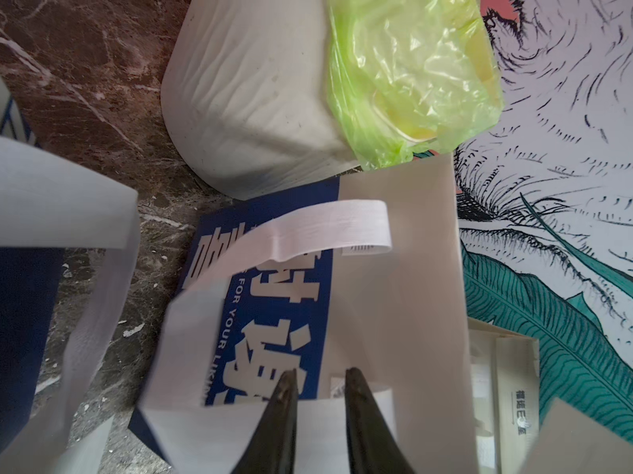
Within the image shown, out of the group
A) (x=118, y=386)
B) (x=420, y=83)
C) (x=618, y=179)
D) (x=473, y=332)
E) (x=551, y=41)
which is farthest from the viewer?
(x=551, y=41)

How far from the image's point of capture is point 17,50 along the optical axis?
23.9cm

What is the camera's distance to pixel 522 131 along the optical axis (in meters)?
0.530

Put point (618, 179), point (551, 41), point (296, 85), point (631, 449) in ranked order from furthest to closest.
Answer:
point (551, 41)
point (618, 179)
point (296, 85)
point (631, 449)

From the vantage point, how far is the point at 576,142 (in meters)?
0.478

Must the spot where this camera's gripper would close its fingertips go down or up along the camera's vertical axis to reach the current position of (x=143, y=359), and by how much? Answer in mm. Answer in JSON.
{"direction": "down", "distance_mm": 66}

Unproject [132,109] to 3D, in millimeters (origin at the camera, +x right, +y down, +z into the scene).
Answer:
(-208, -135, 299)

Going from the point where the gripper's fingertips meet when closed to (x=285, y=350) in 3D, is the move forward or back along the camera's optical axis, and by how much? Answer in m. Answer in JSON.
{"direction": "forward", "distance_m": 0.062}

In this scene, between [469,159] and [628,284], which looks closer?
[628,284]

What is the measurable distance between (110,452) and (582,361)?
74.0 centimetres

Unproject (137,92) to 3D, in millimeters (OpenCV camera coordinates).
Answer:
(-208, -157, 305)

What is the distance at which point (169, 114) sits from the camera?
30.1 cm

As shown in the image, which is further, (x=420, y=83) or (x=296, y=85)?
(x=296, y=85)

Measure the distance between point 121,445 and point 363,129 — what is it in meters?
0.330

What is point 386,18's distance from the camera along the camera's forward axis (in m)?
0.133

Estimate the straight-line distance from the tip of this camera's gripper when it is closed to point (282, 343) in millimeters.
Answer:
69

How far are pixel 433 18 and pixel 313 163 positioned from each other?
0.148 metres

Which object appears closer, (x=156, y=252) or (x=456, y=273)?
(x=456, y=273)

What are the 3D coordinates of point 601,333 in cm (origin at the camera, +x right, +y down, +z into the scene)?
(51.9, 16.5, 48.8)

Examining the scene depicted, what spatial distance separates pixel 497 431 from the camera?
0.736 ft

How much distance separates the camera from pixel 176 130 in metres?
0.302

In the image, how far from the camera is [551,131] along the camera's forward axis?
500 millimetres

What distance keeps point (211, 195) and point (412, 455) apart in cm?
32.4

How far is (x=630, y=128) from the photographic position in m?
0.434

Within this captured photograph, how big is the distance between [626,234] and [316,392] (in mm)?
617

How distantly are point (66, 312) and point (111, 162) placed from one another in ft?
0.462

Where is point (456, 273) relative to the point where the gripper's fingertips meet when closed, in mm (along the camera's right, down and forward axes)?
(66, -32, 31)
